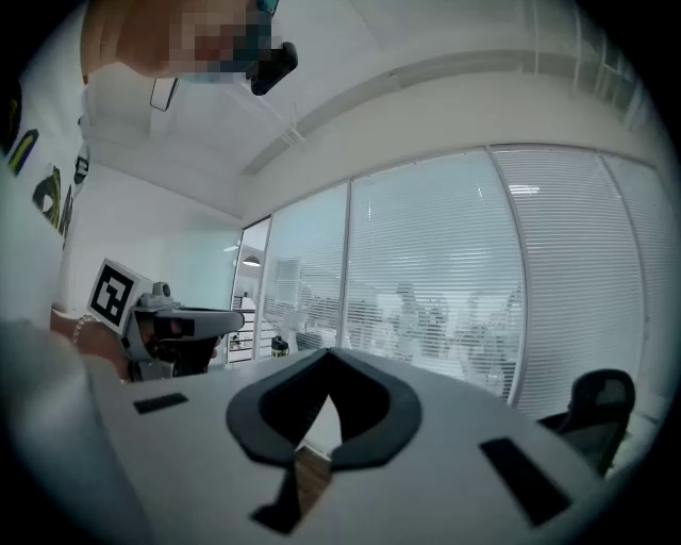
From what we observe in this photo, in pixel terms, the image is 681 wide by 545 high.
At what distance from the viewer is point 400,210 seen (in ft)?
3.314

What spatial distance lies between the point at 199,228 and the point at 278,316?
1.723 meters

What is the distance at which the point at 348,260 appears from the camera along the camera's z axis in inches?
45.48

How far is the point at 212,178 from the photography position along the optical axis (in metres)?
1.920

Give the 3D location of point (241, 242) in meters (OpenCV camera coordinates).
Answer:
(-1.516, -0.437, 2.254)

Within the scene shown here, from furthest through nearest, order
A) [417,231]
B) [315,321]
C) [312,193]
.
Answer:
[312,193] > [315,321] > [417,231]

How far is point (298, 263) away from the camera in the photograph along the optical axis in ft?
4.691

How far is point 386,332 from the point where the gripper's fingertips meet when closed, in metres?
0.939

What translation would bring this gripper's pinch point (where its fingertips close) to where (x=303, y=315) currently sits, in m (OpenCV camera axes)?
(-0.283, 0.323, 1.183)

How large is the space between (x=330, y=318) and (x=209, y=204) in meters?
2.424

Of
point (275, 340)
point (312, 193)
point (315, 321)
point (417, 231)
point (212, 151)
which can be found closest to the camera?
point (275, 340)

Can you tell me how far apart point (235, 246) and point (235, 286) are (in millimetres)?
619

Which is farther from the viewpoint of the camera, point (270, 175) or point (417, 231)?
point (270, 175)

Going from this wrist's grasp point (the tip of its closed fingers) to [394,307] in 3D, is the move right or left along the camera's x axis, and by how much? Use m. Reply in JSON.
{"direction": "right", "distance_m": 0.343}

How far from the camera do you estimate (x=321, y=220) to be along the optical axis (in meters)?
1.368

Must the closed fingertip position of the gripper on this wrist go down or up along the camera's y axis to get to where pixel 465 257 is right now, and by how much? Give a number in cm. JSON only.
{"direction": "up", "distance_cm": 12.6}

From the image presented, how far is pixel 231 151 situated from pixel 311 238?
2.121 metres

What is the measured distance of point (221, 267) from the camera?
203.8 centimetres

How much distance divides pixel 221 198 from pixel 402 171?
2.559m

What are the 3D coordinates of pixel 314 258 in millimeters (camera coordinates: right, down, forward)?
(-205, -102, 1337)

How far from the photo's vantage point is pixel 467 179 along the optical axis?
2.581ft

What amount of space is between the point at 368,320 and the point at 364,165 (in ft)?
4.077

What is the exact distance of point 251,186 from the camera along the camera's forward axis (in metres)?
2.415

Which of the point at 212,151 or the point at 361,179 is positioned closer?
the point at 361,179

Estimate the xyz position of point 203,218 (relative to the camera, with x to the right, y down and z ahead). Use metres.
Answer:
(-1.908, -0.729, 1.823)

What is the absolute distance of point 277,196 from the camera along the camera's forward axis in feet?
6.069

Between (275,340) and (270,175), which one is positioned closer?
(275,340)
